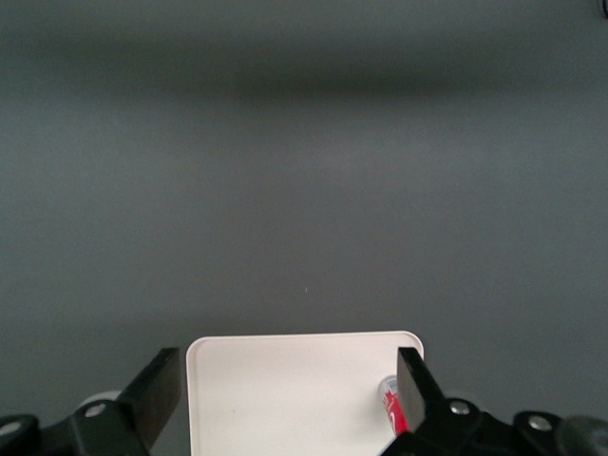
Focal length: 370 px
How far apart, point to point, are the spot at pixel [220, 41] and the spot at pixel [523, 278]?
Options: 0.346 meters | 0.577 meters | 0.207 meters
0.577 meters
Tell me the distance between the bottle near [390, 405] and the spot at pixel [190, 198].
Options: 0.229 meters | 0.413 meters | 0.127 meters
0.413 meters
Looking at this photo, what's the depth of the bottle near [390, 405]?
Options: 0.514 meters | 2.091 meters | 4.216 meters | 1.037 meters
0.514 meters
